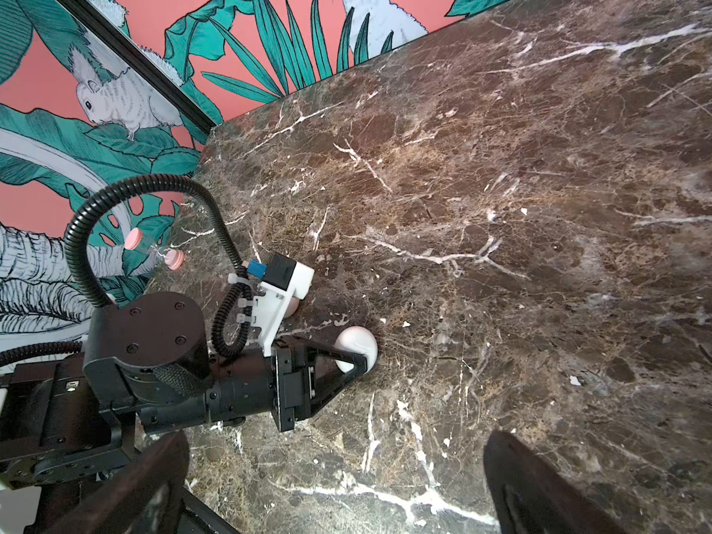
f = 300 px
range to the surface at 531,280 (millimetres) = 296
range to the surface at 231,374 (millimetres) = 243
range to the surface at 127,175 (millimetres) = 673
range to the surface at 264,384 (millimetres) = 249
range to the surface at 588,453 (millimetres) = 232
